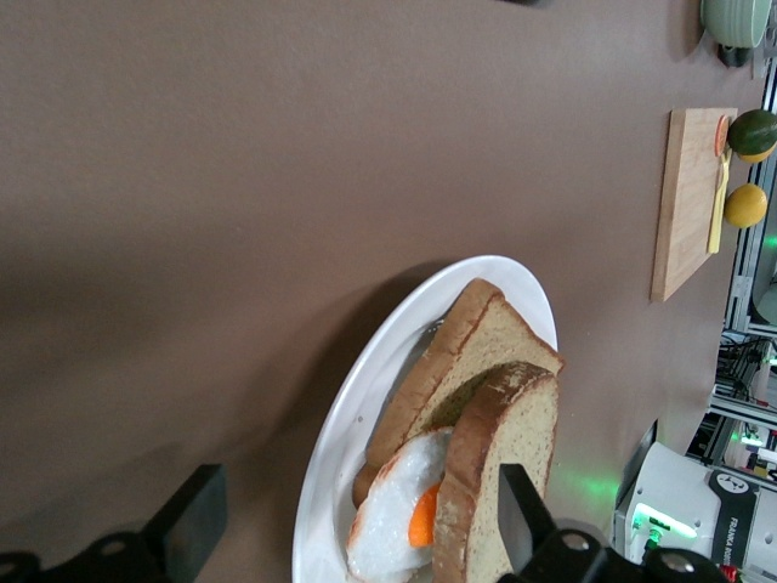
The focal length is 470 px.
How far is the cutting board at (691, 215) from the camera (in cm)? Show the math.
Real size ~ 23.9 cm
Edge pixels: (684, 282), (704, 108)
Apparent size = sqrt((704 - 684)**2 + (282 - 108)**2) = 175 px
Distance = focal length * real size / apparent size = 470 * 23.9 / 175 = 64.2 cm
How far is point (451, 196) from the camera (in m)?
0.262
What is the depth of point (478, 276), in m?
0.237
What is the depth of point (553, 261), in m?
0.374
